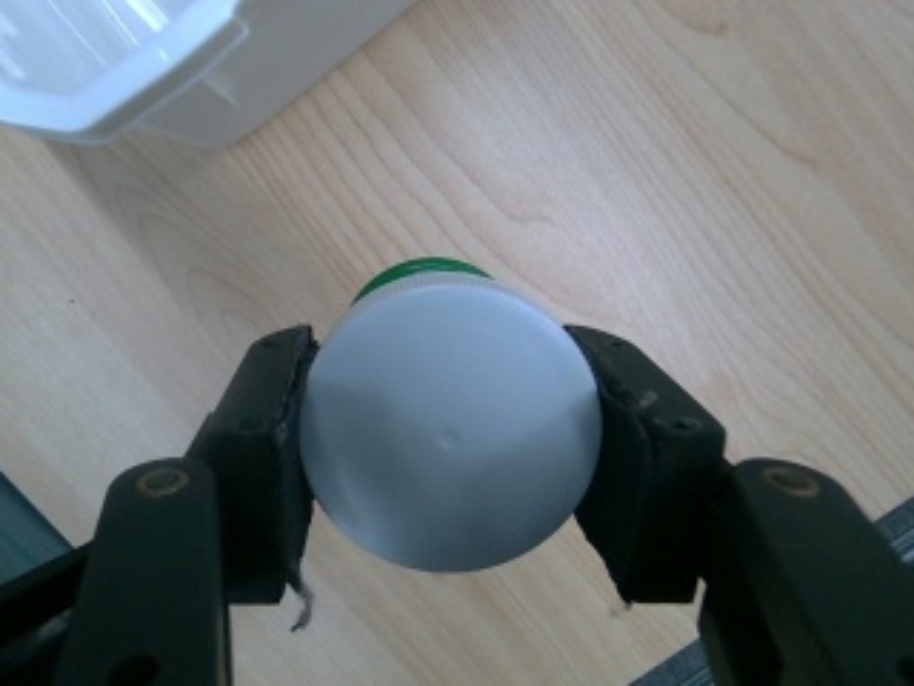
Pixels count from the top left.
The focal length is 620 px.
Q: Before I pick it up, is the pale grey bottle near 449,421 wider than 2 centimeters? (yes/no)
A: Yes
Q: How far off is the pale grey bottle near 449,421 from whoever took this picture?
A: 8.0 centimeters
